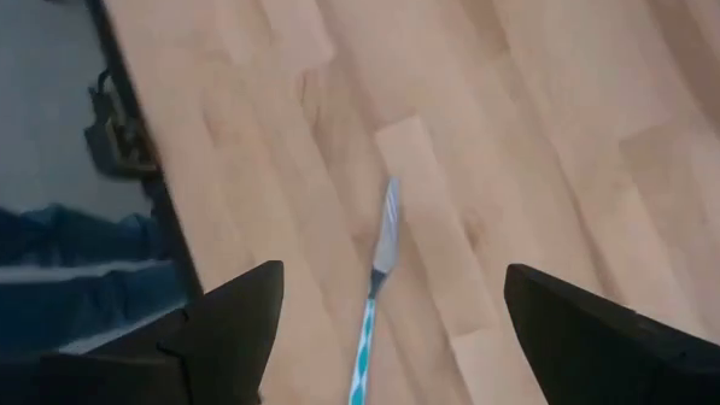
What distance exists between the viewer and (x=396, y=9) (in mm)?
348

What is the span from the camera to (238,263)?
0.360m

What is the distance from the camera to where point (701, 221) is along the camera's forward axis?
11.82 inches

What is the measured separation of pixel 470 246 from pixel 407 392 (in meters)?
0.136

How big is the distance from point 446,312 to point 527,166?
0.459 ft

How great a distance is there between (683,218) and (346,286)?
0.911 ft

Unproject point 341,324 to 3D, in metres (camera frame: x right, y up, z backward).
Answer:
(-0.016, -0.108, -0.341)

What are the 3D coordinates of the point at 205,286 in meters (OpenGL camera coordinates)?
(-0.144, -0.079, -0.364)

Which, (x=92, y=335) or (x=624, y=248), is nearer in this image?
(x=624, y=248)

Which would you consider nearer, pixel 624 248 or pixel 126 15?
pixel 624 248

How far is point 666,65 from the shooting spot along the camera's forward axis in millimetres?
310

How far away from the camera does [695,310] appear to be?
0.298 m

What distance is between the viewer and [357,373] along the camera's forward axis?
12.93 inches

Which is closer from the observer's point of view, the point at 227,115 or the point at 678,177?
the point at 678,177

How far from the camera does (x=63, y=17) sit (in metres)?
0.404

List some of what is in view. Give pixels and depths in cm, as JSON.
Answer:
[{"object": "slim silver-and-blue knife", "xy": [364, 351], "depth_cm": 33.0}]

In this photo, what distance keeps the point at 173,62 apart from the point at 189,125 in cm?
6.6

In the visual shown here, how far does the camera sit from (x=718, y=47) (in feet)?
1.002
